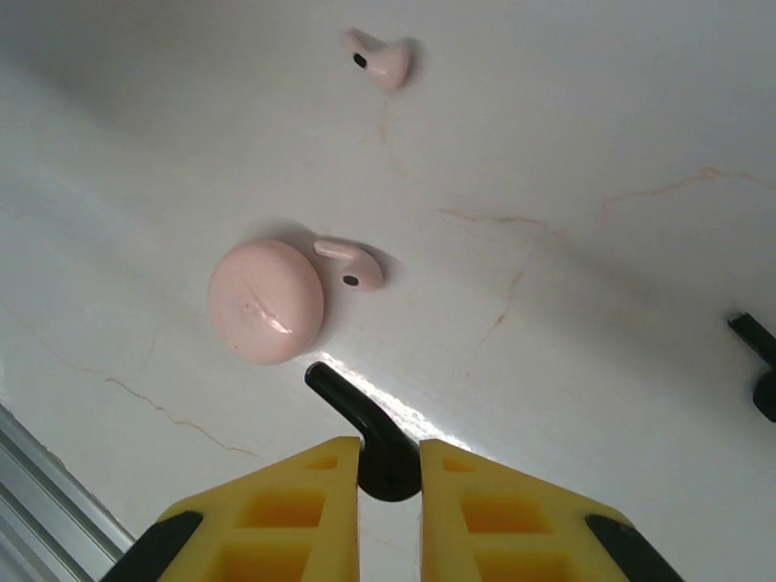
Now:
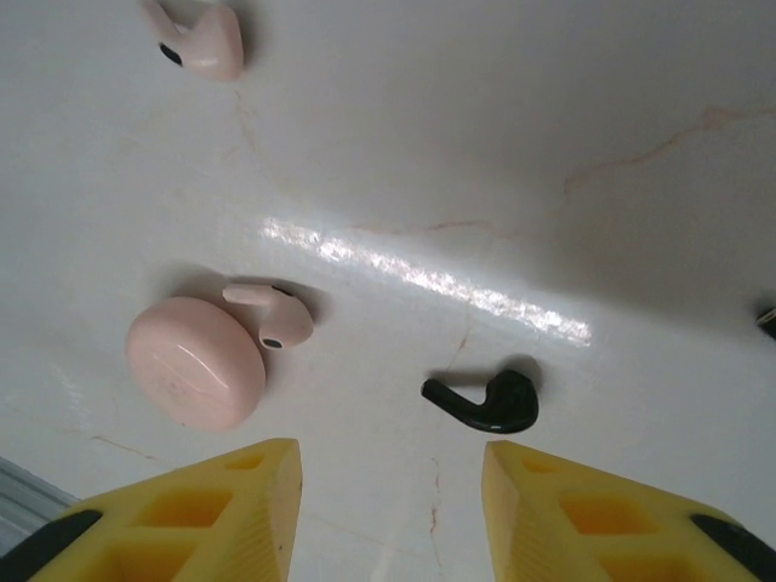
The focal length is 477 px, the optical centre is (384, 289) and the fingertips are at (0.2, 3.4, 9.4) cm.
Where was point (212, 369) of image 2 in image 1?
[289, 298]
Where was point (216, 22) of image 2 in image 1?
[399, 48]
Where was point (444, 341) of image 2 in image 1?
[484, 315]
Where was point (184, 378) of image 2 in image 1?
[262, 299]
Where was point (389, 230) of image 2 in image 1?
[467, 217]
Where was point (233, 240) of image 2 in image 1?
[337, 207]
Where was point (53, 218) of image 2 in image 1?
[191, 166]
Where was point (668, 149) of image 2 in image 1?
[677, 189]
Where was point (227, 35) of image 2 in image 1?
[402, 59]
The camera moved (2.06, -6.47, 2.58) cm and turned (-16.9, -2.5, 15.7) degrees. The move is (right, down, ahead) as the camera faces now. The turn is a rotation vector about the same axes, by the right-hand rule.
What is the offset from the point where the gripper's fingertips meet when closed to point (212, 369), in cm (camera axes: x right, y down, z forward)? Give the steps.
Same point in image 1: (289, 298)
Lens distortion: small
With the camera's turn undone = (289, 298) rotated by (16.9, 2.5, -15.7) degrees = (294, 180)
Disparity in y = 180 − 369 = -189 px
Pixels from centre = 180 − 289 = -109 px
Depth = (focal length × move down − pixels from centre × move ahead) ÷ disparity = (477 × (-6.47) − (-109) × 2.58) ÷ (-189) = (-3086.19 − (-281.22)) ÷ (-189) = -2804.97 ÷ (-189) = 14.8 cm
Right of the camera = (x − centre x) × depth ÷ focal length = (212 − 384) × 14.8 ÷ 477 = -5.3 cm
Down from the camera = (y − centre y) × depth ÷ focal length = (369 − 289) × 14.8 ÷ 477 = 2.5 cm
From the fingertips = (right, down, depth) − fingertips = (-5.3, 2.5, 14.8) − (0.2, 3.4, 9.4) = (-5.5, -0.9, 5.4) cm
Would closing now pinch that exact spot? no
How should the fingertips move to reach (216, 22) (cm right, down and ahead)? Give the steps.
Same point in image 1: (399, 48)
Lens distortion: small
With the camera's turn undone = (399, 48) rotated by (16.9, 2.5, -15.7) degrees = (322, -161)
Disparity in y = -161 − 22 = -183 px
Pixels from centre = -161 − 289 = -450 px
Depth = (focal length × move down − pixels from centre × move ahead) ÷ disparity = (477 × (-6.47) − (-450) × 2.58) ÷ (-183) = (-3086.19 − (-1161)) ÷ (-183) = -1925.19 ÷ (-183) = 10.5 cm
Right of the camera = (x − centre x) × depth ÷ focal length = (216 − 384) × 10.5 ÷ 477 = -3.7 cm
Down from the camera = (y − centre y) × depth ÷ focal length = (22 − 289) × 10.5 ÷ 477 = -5.9 cm
From the fingertips = (right, down, depth) − fingertips = (-3.7, -5.9, 10.5) − (0.2, 3.4, 9.4) = (-3.9, -9.3, 1.1) cm
Would closing now pinch that exact spot? no
